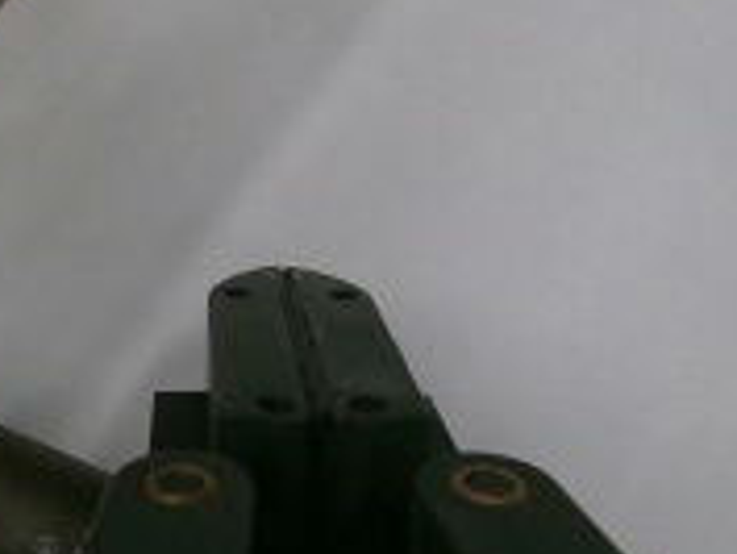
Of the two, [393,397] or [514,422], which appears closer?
[393,397]

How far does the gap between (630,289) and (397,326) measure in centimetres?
2.9

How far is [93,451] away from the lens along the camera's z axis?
0.358ft

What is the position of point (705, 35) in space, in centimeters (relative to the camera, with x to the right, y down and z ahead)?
(4.4, -3.2, 13.2)

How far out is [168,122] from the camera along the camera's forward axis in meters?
0.13

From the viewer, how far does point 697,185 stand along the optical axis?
124 millimetres

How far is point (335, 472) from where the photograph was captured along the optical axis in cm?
7.8

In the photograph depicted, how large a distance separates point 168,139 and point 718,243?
0.07m

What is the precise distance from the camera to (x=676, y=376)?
0.12 metres

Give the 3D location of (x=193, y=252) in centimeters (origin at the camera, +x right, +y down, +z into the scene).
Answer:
(-2.4, -0.3, 11.9)

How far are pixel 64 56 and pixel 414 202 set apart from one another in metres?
0.06

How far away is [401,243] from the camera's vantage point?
0.12 m

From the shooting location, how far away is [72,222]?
12.0 cm

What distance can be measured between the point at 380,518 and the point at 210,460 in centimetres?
1.6

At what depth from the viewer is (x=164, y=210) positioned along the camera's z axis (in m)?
0.12

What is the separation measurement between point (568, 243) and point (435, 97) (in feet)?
0.09

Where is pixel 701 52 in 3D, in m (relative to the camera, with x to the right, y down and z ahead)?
(0.043, -0.030, 0.132)

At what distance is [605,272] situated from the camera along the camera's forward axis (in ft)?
0.39

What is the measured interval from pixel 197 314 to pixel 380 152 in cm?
3.3

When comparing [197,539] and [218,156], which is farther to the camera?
[218,156]
